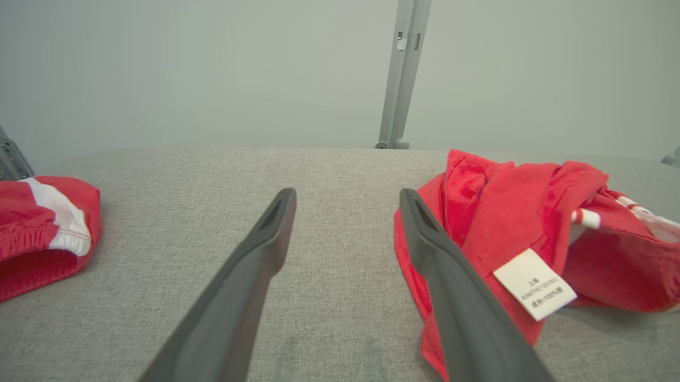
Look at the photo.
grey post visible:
YES
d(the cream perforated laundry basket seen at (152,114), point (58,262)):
not in view
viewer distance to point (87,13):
49.7 centimeters
